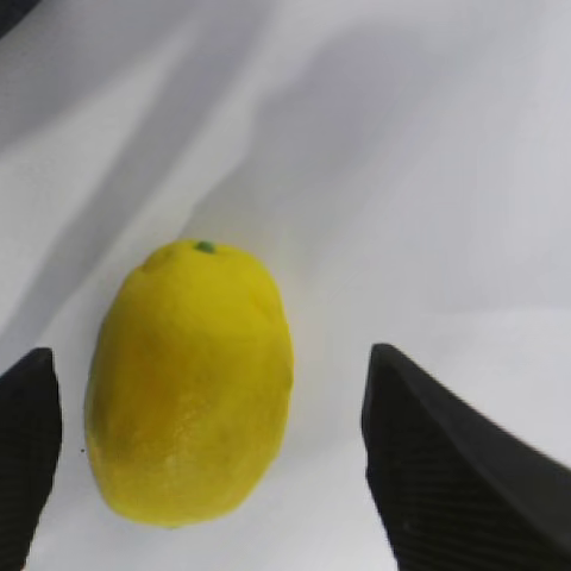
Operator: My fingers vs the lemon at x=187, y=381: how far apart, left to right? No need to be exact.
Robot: That's 4 millimetres to the left.
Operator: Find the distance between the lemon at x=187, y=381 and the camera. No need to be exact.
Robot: Looks like 129 millimetres.
